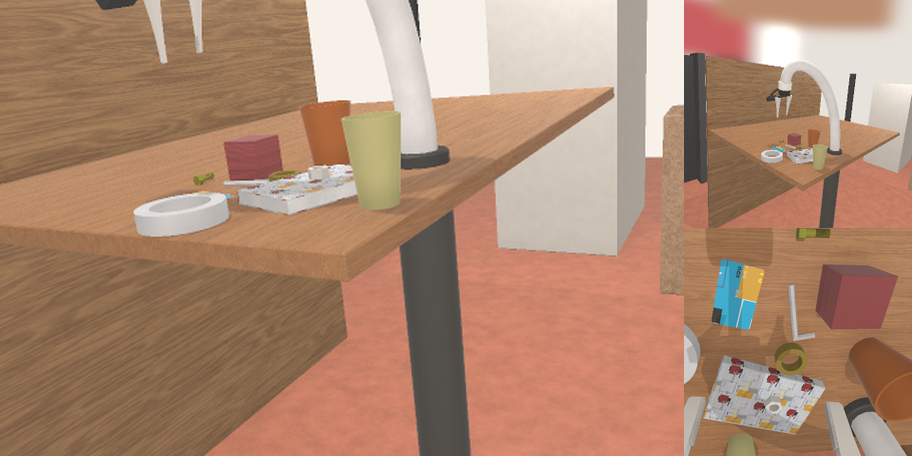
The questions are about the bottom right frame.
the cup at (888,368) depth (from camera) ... 28.2 cm.
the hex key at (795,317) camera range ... 30.3 cm.
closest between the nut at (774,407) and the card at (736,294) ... The card.
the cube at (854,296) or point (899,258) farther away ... Point (899,258).
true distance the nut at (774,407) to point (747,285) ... 20.2 cm.
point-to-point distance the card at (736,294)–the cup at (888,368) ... 21.1 cm.
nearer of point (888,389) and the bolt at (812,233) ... The bolt at (812,233).
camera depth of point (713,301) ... 27.2 cm.
